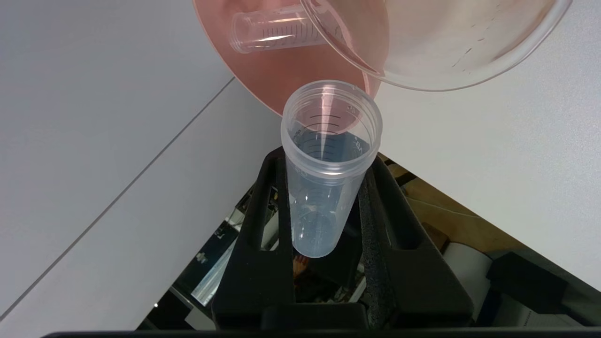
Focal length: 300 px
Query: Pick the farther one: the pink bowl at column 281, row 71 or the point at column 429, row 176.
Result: The point at column 429, row 176.
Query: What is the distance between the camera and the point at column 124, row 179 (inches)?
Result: 14.1 inches.
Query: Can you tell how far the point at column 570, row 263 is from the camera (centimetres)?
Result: 31.7 centimetres.
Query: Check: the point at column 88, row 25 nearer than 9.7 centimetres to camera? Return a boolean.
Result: False
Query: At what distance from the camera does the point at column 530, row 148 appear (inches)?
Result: 9.1 inches.
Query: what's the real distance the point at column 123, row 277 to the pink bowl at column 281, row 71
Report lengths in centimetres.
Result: 41.9 centimetres.
